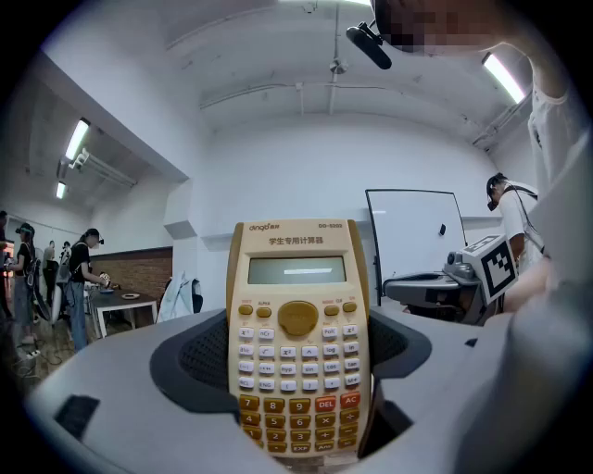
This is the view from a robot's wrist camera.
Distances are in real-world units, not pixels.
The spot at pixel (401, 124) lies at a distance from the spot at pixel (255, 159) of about 2.22 meters.
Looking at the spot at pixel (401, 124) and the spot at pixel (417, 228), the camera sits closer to the spot at pixel (417, 228).
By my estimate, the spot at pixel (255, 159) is 1.51 meters from the camera.
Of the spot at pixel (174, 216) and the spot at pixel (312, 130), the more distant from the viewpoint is the spot at pixel (312, 130).
